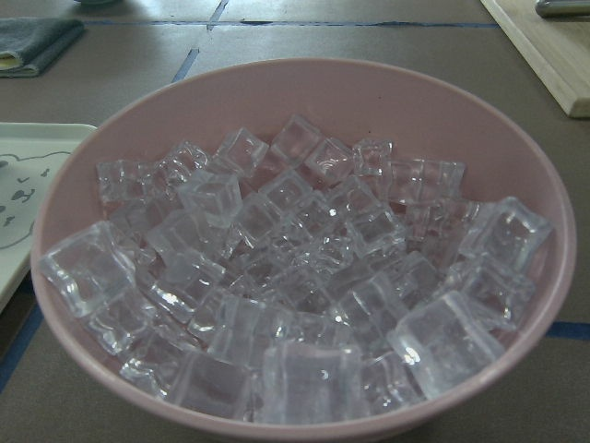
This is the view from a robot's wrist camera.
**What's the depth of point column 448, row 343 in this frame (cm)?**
roughly 13.2 centimetres

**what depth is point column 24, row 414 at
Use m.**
roughly 0.204 metres

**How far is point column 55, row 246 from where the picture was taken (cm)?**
roughly 14.8 centimetres

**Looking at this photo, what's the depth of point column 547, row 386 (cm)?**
roughly 20.4 centimetres

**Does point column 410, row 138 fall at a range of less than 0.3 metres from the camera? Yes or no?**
yes

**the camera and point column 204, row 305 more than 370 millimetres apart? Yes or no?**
no

